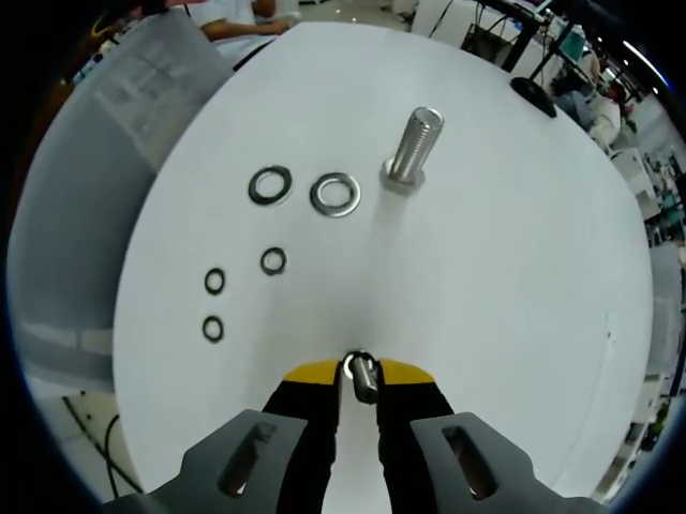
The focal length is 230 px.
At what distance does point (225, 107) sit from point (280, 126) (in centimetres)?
8.9

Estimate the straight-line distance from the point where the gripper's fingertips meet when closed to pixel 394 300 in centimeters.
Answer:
4.7

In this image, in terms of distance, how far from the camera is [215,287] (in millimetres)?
137

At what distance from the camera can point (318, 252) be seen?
0.146 meters

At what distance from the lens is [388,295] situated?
5.59 inches

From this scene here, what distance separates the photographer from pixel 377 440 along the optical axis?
0.391 feet

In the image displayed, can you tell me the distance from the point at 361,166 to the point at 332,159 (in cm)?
2.3

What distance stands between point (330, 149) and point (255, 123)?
0.273ft

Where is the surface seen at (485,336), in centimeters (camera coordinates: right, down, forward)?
(9.8, 5.4, 13.8)

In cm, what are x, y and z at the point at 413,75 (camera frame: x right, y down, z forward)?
(7.7, -23.0, 20.2)

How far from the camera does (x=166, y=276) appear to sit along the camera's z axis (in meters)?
0.135

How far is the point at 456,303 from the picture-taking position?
0.143 m

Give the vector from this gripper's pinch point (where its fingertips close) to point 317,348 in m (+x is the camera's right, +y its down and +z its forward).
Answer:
(-0.024, -0.008, 0.007)

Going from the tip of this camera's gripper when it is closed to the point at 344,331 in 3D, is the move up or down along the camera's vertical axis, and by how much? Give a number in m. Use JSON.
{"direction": "up", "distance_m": 0.019}

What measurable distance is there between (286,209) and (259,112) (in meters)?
0.120

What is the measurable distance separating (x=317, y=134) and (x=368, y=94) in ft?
0.259

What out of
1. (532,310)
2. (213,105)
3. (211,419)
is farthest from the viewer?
(213,105)

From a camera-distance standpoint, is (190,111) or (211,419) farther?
(190,111)

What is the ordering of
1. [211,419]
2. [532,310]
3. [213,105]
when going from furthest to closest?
[213,105] > [532,310] > [211,419]

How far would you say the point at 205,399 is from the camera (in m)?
0.117

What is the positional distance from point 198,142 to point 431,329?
0.261 metres

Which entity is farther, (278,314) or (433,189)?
(433,189)

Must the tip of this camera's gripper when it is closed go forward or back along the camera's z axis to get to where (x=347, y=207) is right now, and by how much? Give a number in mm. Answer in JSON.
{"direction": "forward", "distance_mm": 28}

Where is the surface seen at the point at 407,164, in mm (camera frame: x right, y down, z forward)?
(37, -63, 133)

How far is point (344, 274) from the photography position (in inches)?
5.64

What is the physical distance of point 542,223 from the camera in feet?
0.539

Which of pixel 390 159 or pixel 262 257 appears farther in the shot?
pixel 390 159
